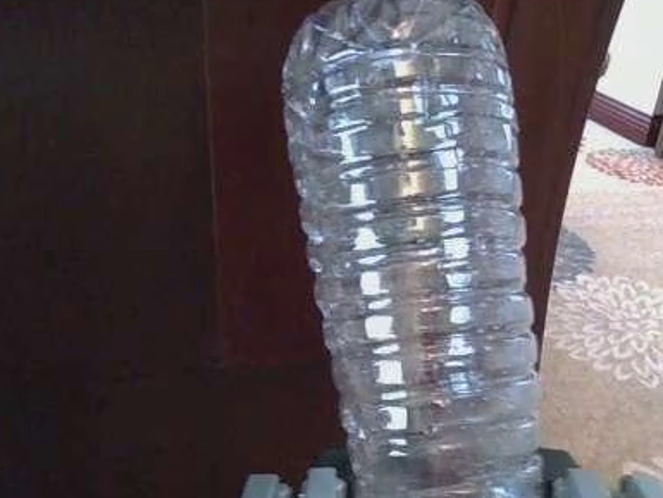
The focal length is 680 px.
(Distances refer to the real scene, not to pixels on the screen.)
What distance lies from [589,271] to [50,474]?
93.4cm

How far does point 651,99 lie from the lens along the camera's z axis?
6.118 feet

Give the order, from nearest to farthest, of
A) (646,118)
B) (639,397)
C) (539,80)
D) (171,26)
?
(539,80)
(171,26)
(639,397)
(646,118)

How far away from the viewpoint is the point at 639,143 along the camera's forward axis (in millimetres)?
1909

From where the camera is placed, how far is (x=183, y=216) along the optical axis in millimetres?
711

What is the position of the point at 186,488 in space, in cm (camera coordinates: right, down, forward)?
(-13.4, 22.3, 62.6)

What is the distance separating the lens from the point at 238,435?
69.0 centimetres

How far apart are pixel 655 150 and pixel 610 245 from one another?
2.374ft

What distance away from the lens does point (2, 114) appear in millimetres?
643

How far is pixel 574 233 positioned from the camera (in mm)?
1335

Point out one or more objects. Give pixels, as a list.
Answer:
- clear ribbed plastic bottle [414,307]

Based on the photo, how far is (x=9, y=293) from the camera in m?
0.70

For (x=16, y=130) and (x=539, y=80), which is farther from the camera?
(x=16, y=130)

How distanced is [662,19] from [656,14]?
0.03 m

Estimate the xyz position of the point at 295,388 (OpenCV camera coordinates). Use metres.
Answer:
(-0.040, 0.158, 0.758)

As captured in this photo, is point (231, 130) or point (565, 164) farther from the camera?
point (231, 130)

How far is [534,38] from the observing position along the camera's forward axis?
318 mm

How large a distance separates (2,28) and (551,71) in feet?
1.60
